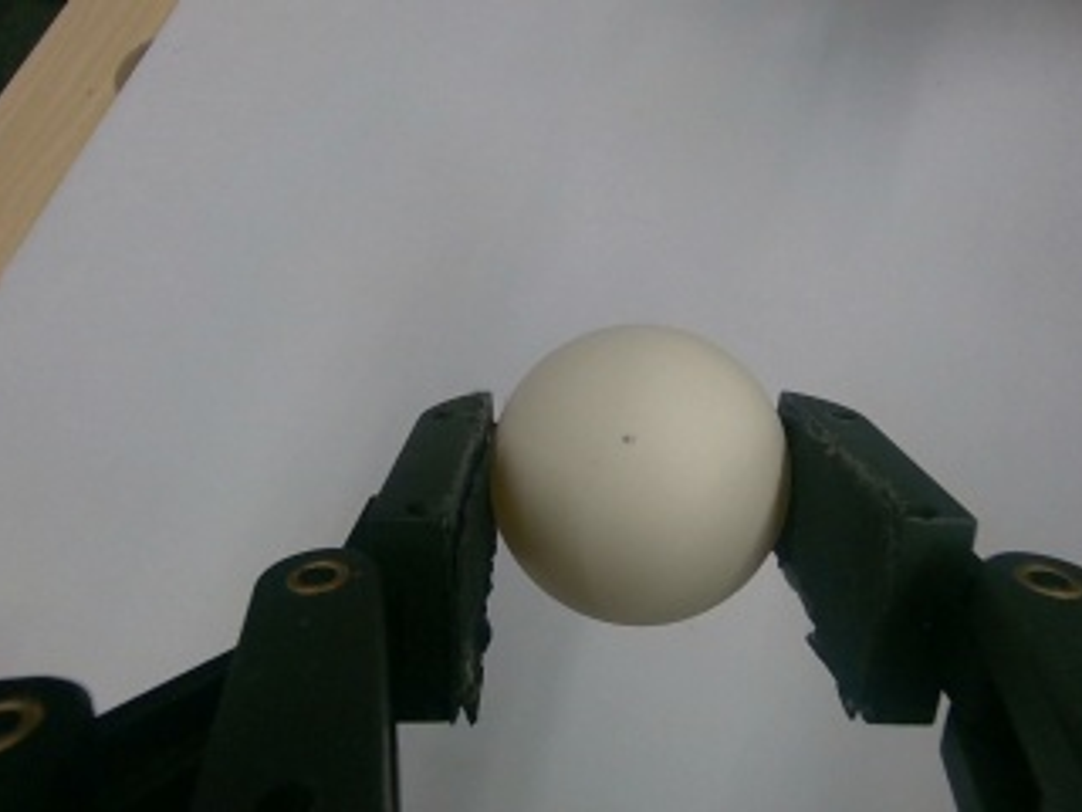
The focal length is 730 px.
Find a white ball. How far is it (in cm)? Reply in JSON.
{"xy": [637, 468], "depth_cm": 7.3}
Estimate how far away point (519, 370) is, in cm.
28.3
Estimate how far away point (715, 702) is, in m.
0.232
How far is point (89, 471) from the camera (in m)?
0.285
